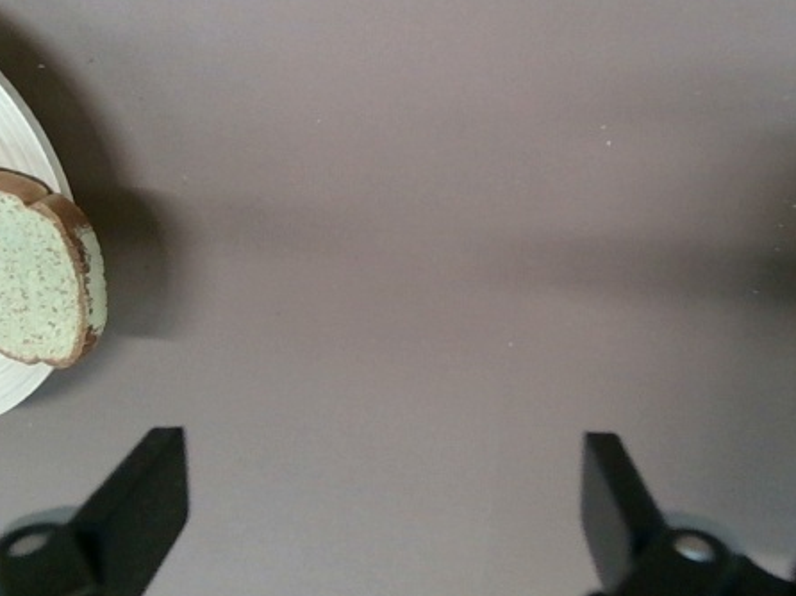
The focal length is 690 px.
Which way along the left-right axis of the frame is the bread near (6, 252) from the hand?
left

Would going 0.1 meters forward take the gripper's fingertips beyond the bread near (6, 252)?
nope

